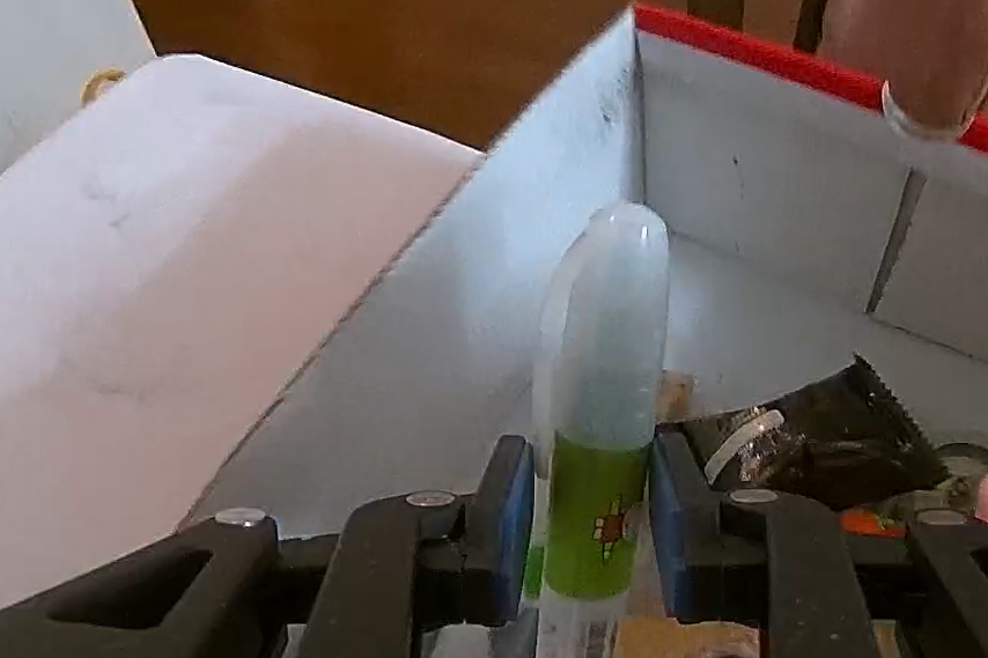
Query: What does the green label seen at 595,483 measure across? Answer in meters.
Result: 0.013 m
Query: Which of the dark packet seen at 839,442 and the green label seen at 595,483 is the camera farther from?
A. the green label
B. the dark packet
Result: B. the dark packet
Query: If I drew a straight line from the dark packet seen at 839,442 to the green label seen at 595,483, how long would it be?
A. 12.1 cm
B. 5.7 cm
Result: A. 12.1 cm
